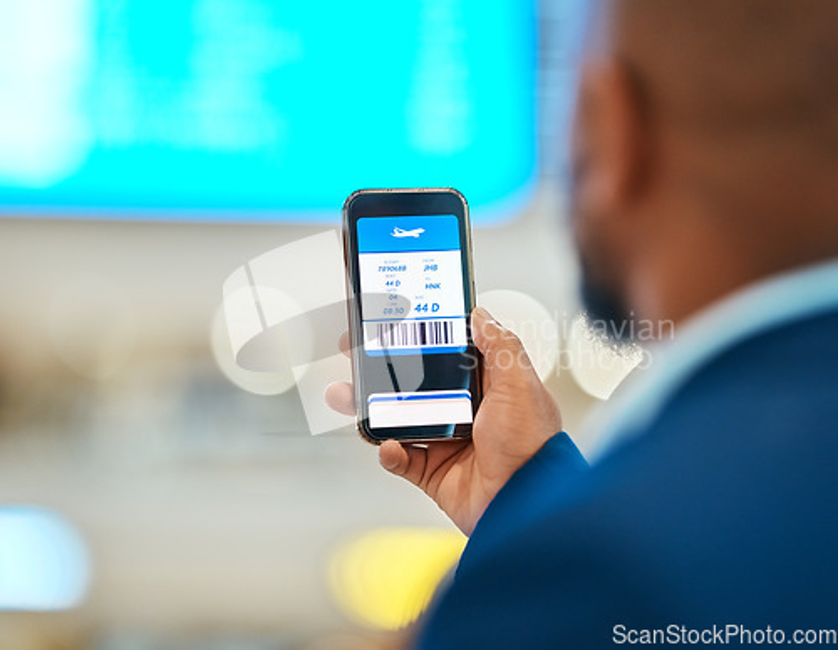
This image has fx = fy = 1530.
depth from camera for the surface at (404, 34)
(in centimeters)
Approximately 110.6 centimeters
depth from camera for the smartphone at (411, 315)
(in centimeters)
Approximately 89.1 centimeters
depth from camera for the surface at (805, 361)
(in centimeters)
Approximately 57.6 centimeters
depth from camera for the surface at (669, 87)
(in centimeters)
Approximately 61.1 centimeters
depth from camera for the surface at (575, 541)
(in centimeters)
Approximately 57.4 centimeters
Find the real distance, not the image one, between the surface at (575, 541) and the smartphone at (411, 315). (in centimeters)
Approximately 33.5 centimeters
